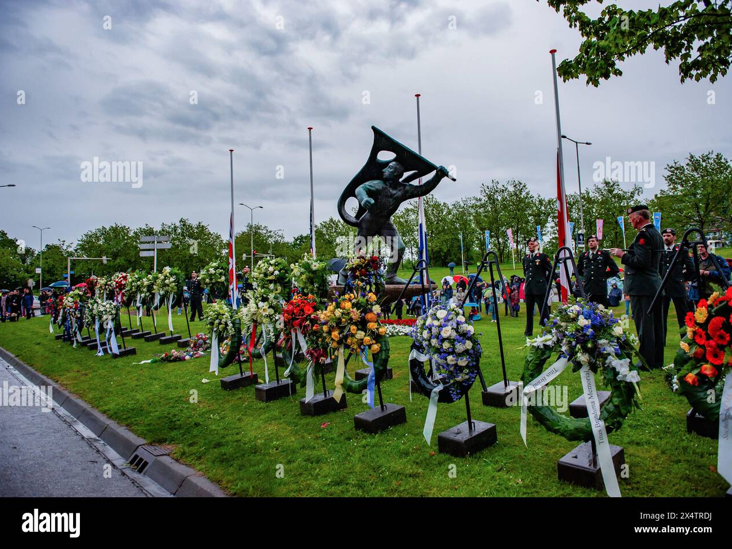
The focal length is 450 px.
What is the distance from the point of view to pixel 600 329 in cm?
353

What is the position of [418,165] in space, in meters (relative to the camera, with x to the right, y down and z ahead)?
(1.32, -2.76, 11.29)

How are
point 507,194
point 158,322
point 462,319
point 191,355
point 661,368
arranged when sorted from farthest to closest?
point 507,194
point 158,322
point 191,355
point 661,368
point 462,319

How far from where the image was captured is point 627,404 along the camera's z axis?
353cm

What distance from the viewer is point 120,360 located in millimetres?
11873

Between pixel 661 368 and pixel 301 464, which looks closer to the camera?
pixel 301 464

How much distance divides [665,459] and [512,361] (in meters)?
4.07

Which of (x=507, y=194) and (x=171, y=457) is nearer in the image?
(x=171, y=457)

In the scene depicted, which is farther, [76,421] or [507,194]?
[507,194]

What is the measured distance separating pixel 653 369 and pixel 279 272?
20.2ft

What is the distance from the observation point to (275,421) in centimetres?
621

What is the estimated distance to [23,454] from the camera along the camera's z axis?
576 centimetres

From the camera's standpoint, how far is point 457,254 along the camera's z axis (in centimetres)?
5860

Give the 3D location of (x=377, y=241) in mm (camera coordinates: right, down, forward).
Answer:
(279, -809, 10828)

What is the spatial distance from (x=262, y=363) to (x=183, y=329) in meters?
8.80

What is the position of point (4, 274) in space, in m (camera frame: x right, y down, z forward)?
(-44.12, 0.00, 54.62)

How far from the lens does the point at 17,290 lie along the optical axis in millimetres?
31111

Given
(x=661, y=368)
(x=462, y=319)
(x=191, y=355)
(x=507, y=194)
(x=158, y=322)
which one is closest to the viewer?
(x=462, y=319)

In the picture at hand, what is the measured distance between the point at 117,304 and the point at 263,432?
9.40m

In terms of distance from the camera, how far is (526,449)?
452 cm

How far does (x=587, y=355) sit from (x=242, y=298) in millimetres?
9316

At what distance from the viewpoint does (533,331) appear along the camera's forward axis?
436 inches

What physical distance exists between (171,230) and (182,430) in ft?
176
